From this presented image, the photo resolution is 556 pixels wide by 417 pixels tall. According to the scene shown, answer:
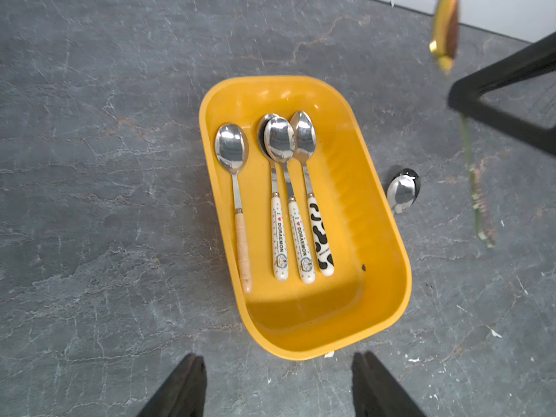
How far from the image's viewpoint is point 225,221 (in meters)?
0.231

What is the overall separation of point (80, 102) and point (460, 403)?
50.3 centimetres

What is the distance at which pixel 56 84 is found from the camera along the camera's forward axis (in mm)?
297

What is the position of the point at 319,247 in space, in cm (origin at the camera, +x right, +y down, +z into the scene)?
(4.4, 3.8, 30.6)

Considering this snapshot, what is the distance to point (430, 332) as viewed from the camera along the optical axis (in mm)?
328

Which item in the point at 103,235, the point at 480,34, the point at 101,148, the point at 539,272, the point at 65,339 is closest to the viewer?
the point at 65,339

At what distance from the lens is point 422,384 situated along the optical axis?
0.305 m

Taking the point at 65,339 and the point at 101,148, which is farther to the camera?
the point at 101,148

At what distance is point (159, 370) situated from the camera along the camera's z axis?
24.5 cm

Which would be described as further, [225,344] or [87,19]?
[87,19]

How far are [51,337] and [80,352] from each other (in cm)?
2.5

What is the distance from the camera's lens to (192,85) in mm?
343

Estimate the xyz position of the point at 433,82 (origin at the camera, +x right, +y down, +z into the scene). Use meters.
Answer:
(0.261, -0.199, 0.476)

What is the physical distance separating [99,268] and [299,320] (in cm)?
19.1

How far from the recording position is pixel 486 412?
315 mm

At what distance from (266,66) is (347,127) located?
0.499 feet

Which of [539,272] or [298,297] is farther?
[539,272]

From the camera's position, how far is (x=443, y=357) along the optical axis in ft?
1.056

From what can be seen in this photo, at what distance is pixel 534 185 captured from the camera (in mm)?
463

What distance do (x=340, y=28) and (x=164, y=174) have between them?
14.10 inches

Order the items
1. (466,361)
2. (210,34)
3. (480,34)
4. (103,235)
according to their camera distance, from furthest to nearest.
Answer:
(480,34), (210,34), (466,361), (103,235)

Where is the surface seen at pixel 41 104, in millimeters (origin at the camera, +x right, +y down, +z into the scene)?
(-239, -99, 287)

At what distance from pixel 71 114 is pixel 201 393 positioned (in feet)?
1.018
